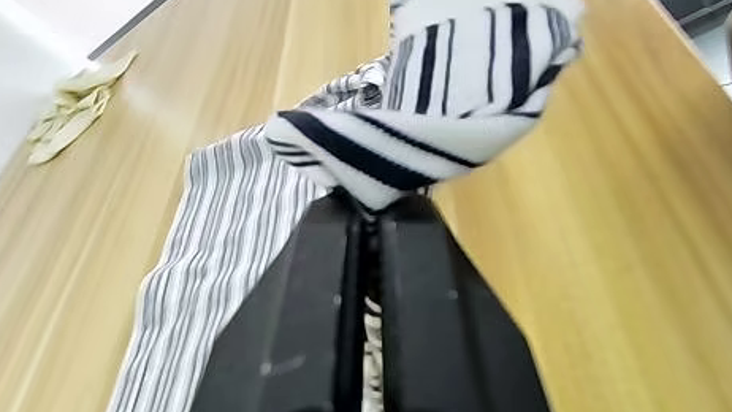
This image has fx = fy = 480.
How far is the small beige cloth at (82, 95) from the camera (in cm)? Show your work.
Actual size ≈ 21.3 cm
Endpoints: (32, 146), (118, 60)
Size in the image = sqrt((118 - 32)^2 + (146 - 60)^2) = 122 px
Depth = focal length * actual size / size in the image = 480 * 21.3 / 122 = 83.8 cm
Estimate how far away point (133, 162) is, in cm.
55.5
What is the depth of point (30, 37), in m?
0.98
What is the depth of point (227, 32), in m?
0.64
